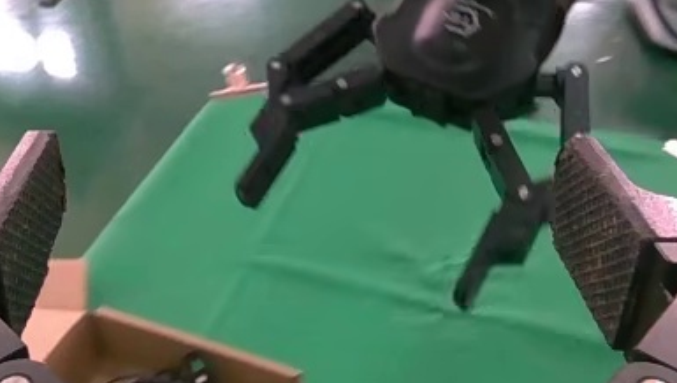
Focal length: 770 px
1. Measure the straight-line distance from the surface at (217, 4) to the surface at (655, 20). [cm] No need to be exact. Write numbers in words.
One hundred sixty centimetres.
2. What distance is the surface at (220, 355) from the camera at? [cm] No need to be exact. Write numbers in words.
Fifty-eight centimetres.
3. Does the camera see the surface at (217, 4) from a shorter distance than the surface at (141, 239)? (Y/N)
N.
